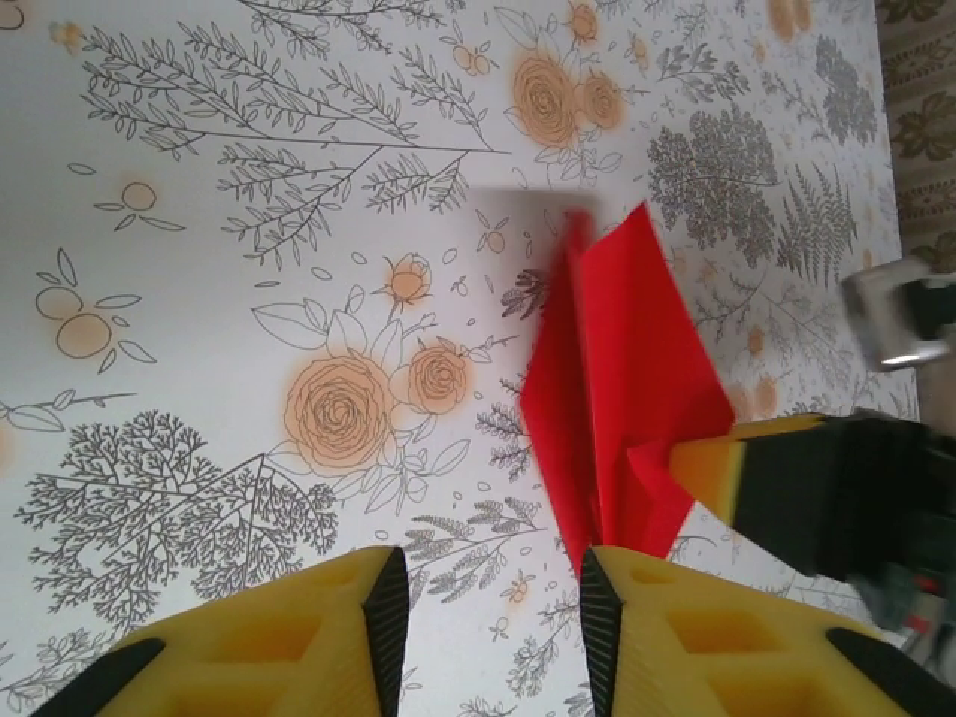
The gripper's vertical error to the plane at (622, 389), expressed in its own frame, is 6 cm down.
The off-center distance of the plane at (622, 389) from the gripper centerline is 6 cm to the right.
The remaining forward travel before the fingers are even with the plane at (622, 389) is 16 cm.
